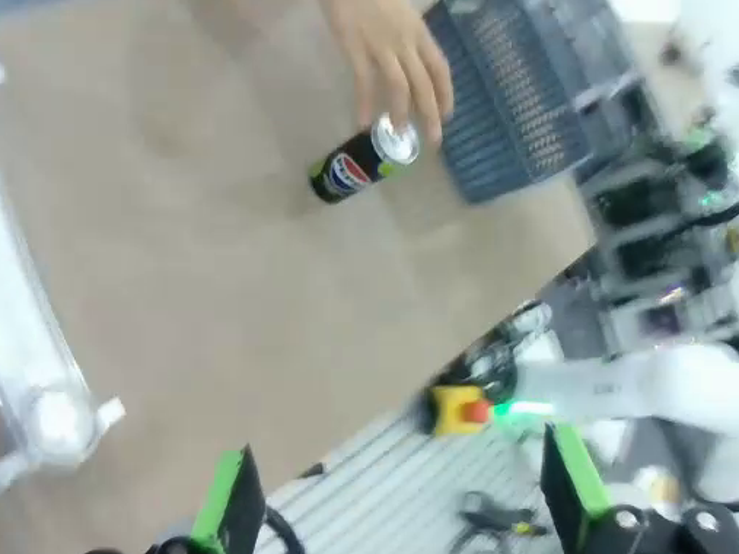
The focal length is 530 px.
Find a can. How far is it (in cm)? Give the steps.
Position in the image: (365, 166)
Edges: (349, 138), (379, 181)
Size in the image = sqrt((379 - 349)^2 + (181 - 138)^2) = 52 px
Actual size ≈ 5.5 cm
Depth = focal length * actual size / size in the image = 530 * 5.5 / 52 = 56.1 cm
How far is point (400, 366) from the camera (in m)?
0.65
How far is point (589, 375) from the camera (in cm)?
82.5
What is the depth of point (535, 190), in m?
0.90
